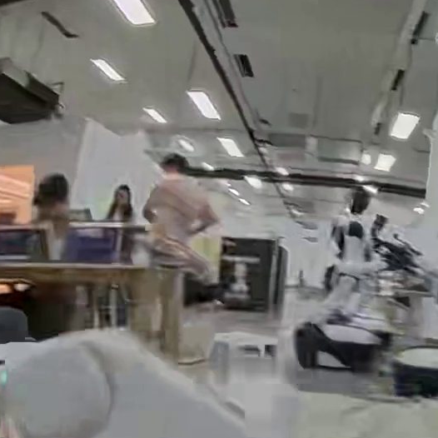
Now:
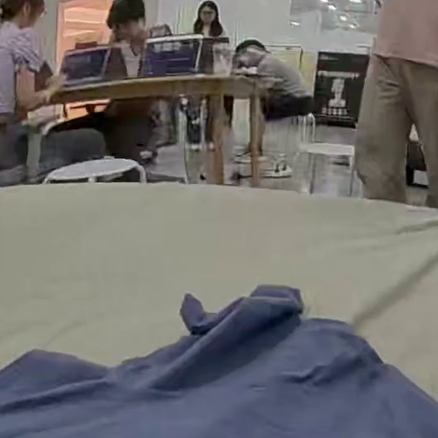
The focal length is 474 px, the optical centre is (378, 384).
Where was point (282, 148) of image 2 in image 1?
[191, 336]
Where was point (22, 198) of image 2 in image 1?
out of view
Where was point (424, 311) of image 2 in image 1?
out of view
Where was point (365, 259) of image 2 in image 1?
out of view
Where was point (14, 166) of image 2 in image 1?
out of view
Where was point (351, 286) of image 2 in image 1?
out of view
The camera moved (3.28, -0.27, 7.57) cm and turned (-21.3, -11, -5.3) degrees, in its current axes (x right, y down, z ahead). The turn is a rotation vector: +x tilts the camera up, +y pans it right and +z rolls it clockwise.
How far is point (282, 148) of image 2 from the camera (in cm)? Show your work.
In image 1: (191, 336)
Lens distortion: too large to triangulate
Estimated depth ≈ 380.4 cm
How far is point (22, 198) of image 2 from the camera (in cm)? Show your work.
In image 1: out of view, so can't triangulate
Estimated depth ≈ 84.3 cm
